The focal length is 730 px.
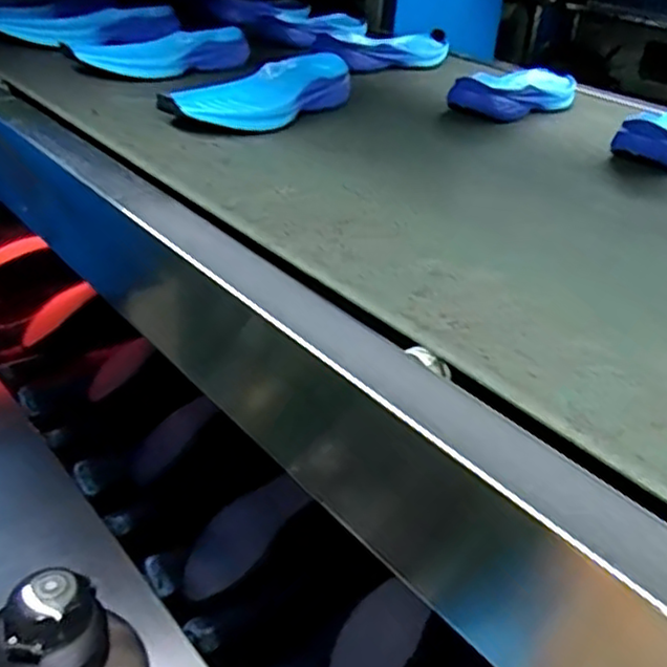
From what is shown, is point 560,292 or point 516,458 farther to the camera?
point 560,292

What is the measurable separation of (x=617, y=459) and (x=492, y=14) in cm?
120.3

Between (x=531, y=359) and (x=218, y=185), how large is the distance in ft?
0.958

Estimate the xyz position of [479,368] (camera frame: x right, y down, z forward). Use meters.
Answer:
(0.079, 0.019, 0.389)

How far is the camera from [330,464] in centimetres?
59.5

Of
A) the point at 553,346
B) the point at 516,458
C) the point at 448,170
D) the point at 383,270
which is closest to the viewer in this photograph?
the point at 516,458

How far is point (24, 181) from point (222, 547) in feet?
1.366

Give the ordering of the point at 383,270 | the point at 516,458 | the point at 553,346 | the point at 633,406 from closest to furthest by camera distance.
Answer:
the point at 516,458 < the point at 633,406 < the point at 553,346 < the point at 383,270

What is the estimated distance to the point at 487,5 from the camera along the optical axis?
1.305 metres

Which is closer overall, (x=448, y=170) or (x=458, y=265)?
(x=458, y=265)

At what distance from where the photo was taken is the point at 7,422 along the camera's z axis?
888 millimetres

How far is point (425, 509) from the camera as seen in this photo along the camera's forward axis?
2.112 ft

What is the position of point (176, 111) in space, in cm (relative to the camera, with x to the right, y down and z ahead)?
(-14.7, -20.8, 68.2)

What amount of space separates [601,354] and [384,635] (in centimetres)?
42.2

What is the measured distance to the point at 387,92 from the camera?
84.5 cm

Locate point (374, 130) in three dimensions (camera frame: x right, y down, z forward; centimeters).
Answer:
(4.3, -20.9, 73.7)

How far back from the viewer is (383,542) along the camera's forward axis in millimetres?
643

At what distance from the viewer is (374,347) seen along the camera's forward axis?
1.301 feet

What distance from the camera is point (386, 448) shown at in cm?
59.1

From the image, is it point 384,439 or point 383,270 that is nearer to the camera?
point 383,270

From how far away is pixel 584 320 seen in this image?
445mm

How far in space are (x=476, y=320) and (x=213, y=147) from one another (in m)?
0.334

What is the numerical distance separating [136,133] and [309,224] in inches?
8.96
